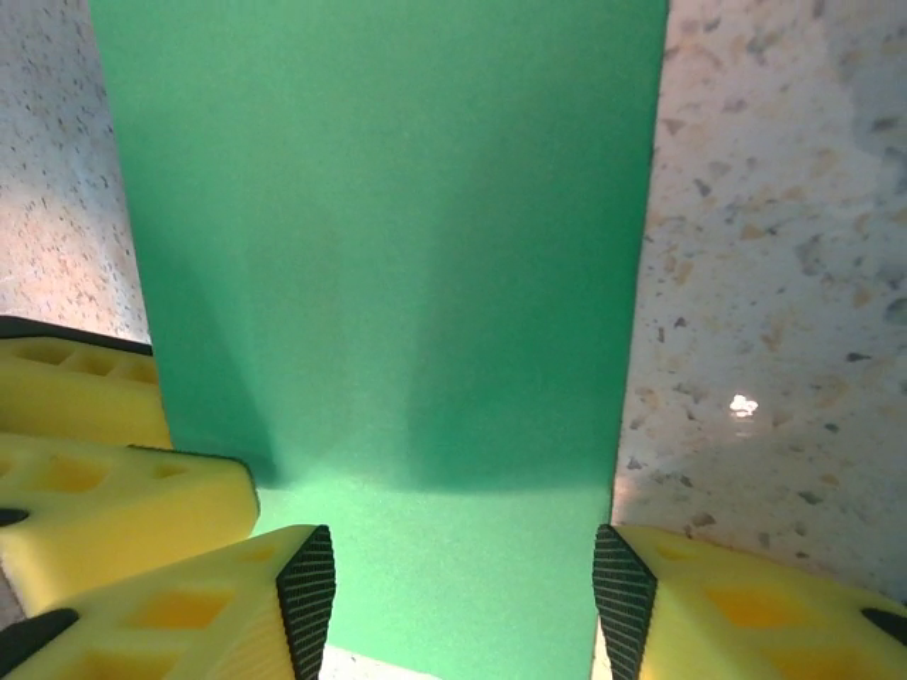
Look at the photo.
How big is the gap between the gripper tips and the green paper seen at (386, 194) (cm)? roughly 6.0 cm
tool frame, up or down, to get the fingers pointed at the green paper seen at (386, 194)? up
